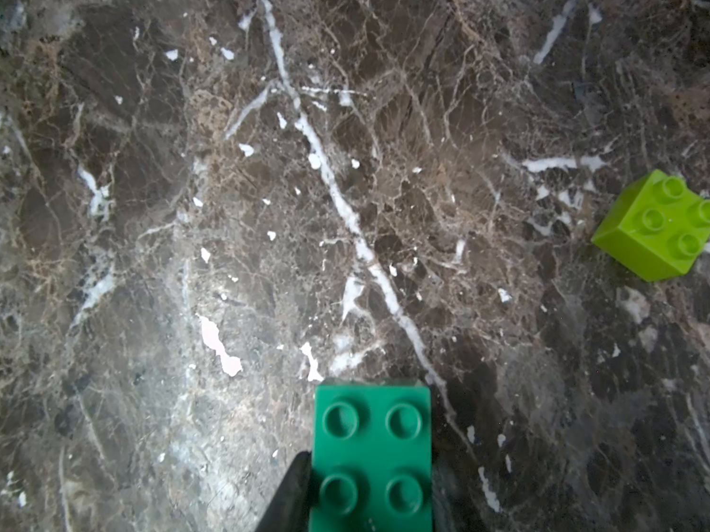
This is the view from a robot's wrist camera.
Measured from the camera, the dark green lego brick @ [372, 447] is 80 mm away.
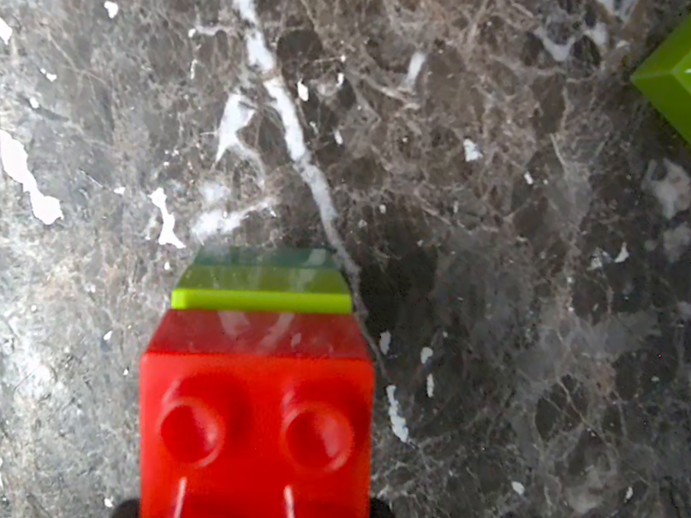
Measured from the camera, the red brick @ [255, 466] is 78 mm away.
